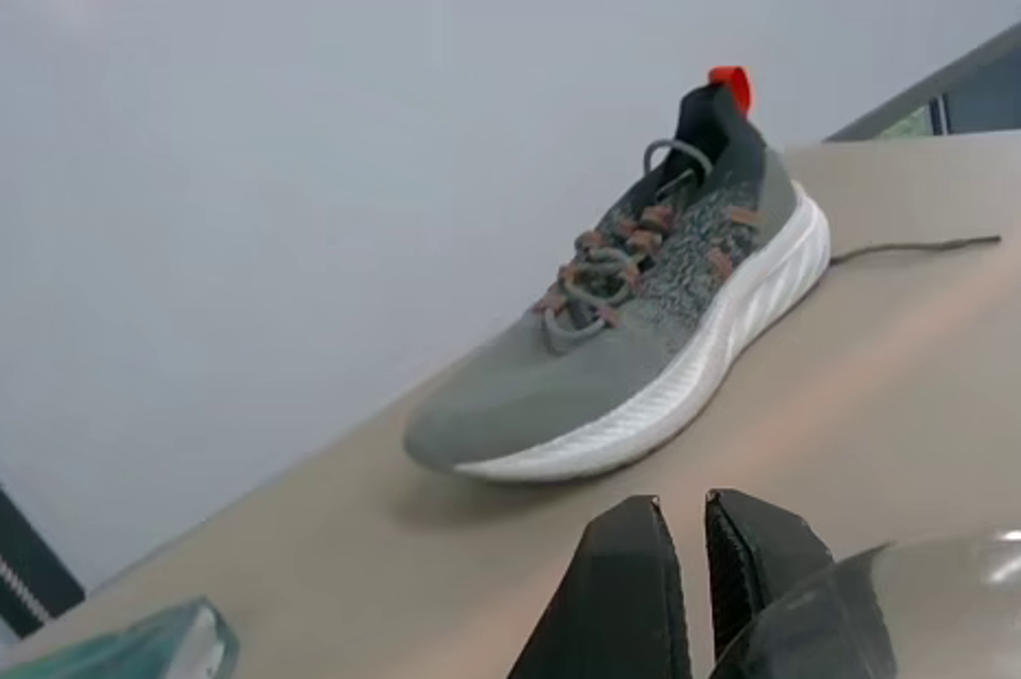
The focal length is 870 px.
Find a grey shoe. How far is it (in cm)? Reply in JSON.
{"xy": [715, 244], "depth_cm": 40.6}
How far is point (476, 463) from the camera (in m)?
0.355
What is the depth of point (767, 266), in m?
0.426
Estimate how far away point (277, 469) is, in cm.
65.1
